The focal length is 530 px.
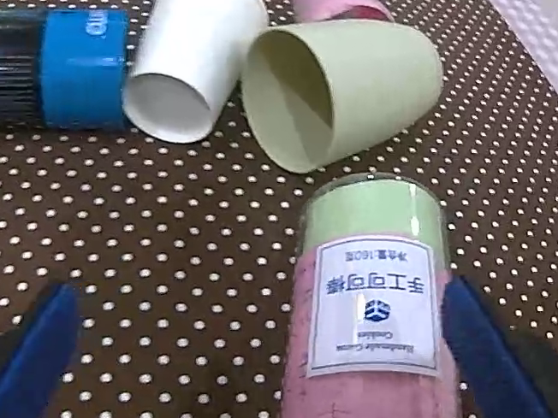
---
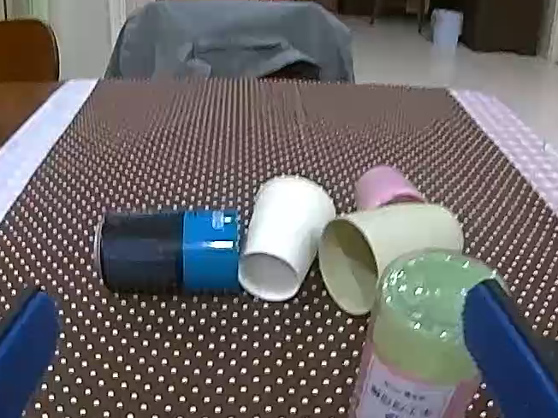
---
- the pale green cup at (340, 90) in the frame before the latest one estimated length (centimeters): 11.8
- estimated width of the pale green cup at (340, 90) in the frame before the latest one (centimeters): 7.4
